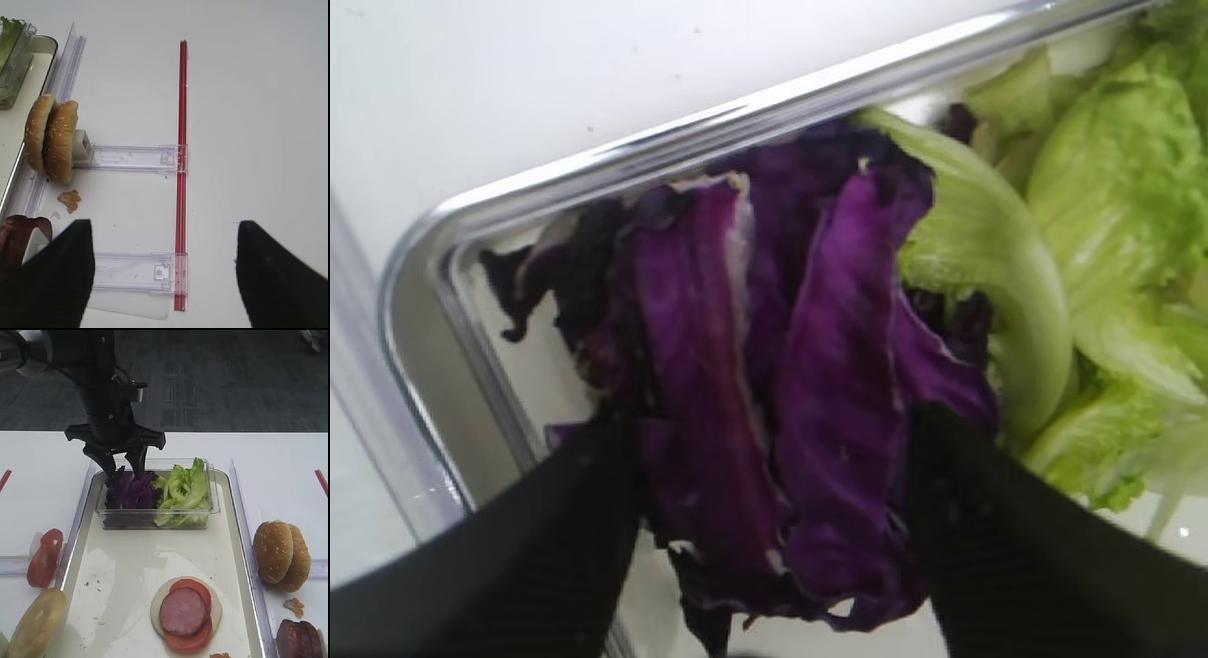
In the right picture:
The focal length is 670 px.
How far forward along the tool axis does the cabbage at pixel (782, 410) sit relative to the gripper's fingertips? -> 25 mm
